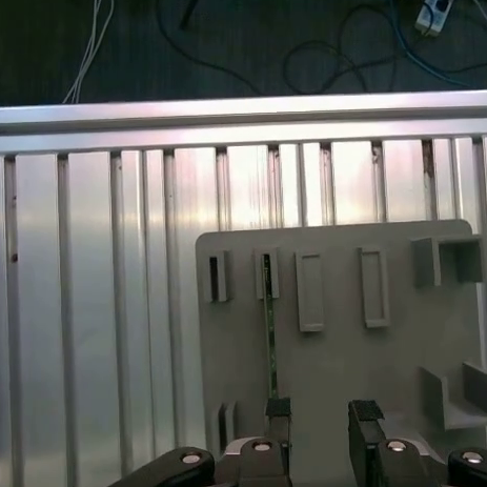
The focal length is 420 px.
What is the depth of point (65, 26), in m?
1.155
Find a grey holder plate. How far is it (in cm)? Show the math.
Pixel: (376, 304)
Edge pixels: (203, 369), (479, 354)
Apparent span = sqrt((479 - 203)^2 + (369 - 354)^2) = 276 px
True span ≈ 20.4 cm
Depth = focal length * true span / apparent span = 420 * 20.4 / 276 = 31.0 cm
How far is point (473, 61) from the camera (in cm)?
118.2
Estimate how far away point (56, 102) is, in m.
1.145
